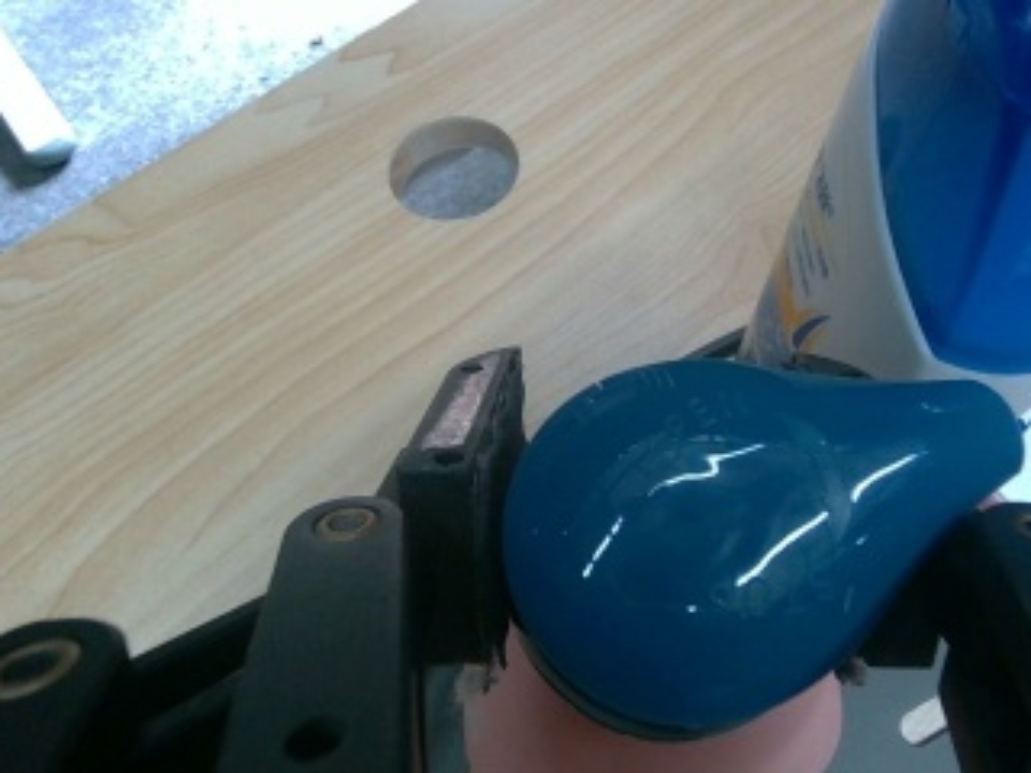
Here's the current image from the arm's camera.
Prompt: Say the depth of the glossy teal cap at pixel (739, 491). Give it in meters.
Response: 0.074 meters, roughly.

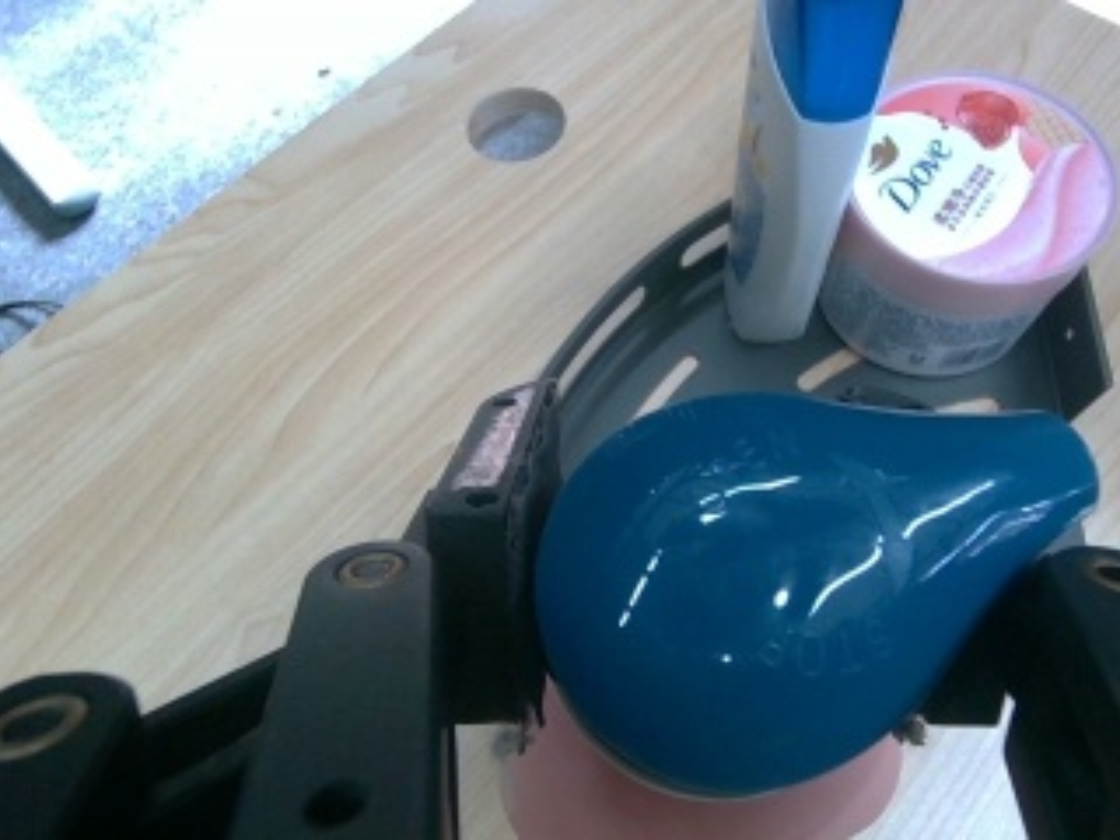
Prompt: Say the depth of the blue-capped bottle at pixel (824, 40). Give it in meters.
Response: 0.187 meters, roughly.

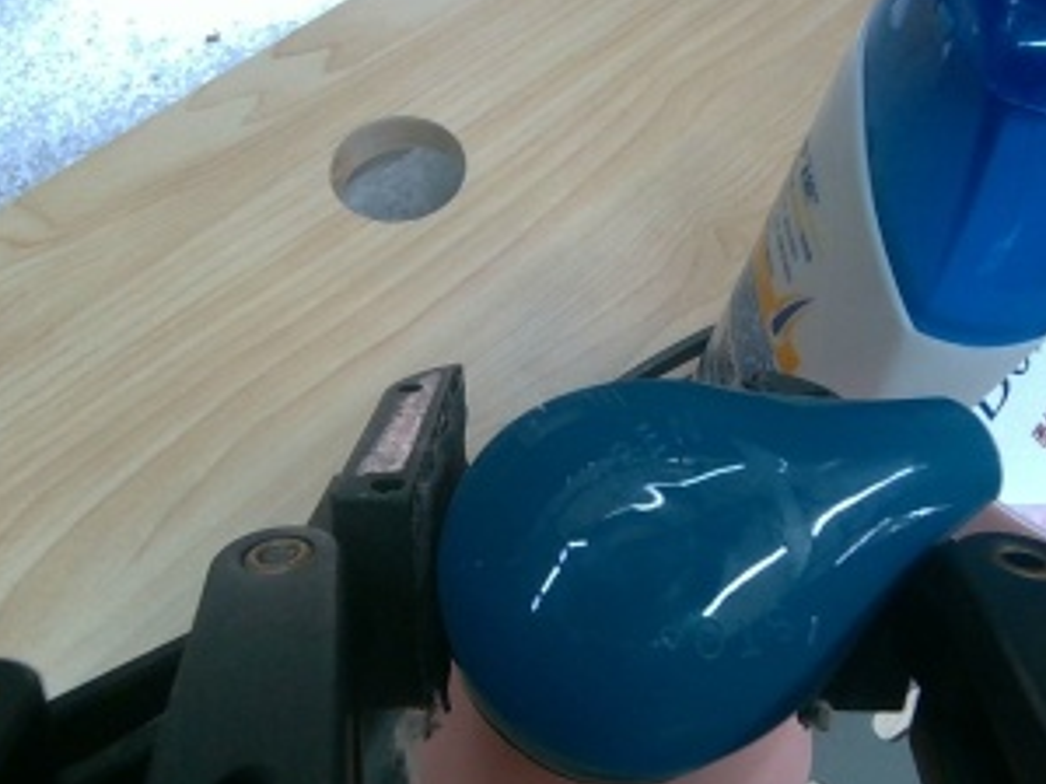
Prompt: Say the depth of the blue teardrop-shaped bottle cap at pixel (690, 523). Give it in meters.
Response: 0.074 meters, roughly.

